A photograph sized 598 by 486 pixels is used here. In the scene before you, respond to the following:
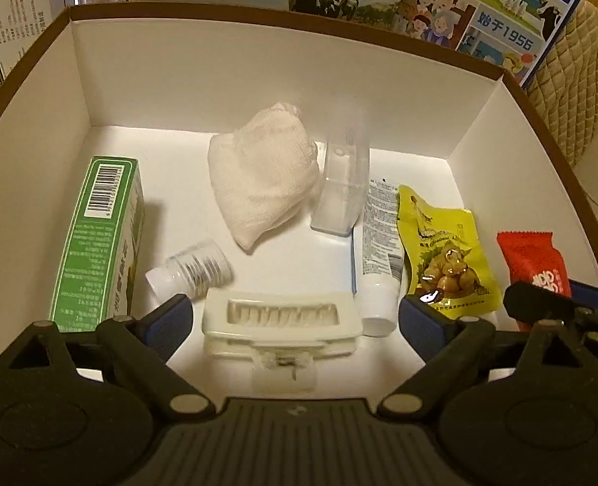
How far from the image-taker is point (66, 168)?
226 millimetres

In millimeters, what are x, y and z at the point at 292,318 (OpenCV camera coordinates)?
(-4, 44, 209)

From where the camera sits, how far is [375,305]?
0.723 ft

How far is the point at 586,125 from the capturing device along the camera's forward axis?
0.610m

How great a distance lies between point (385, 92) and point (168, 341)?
0.782ft

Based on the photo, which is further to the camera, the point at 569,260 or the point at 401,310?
the point at 569,260

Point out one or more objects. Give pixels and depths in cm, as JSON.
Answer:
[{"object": "cream clip", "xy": [281, 325], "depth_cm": 20.6}, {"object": "white box", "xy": [257, 62], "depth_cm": 23.3}]

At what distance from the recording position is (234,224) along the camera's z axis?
0.760 feet

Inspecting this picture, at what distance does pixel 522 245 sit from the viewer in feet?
0.541

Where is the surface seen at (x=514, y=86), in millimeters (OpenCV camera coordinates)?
(173, -122, 237)

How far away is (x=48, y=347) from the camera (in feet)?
0.240

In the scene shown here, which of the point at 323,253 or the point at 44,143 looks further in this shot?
the point at 323,253

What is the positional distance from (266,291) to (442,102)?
0.208 meters

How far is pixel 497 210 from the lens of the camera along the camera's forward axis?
26.9 cm

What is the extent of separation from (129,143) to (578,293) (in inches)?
12.85

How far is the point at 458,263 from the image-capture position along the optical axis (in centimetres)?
25.3

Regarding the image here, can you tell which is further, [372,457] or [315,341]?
[315,341]

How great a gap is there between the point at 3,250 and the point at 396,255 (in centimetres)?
24.8
